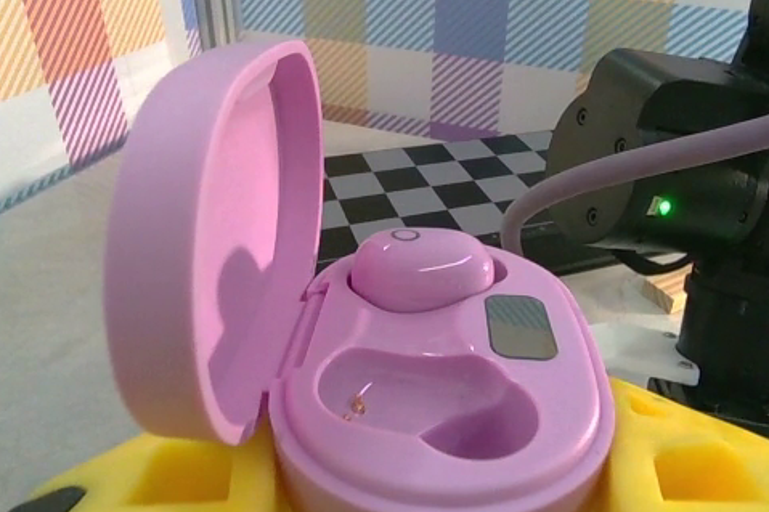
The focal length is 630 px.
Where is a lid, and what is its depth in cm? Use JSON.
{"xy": [199, 336], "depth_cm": 5.4}
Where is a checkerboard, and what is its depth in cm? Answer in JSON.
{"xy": [459, 186], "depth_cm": 53.7}
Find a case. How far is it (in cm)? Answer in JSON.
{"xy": [439, 411], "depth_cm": 7.1}
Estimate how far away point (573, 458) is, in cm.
6.1
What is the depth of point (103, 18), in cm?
66.6
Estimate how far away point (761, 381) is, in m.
0.244
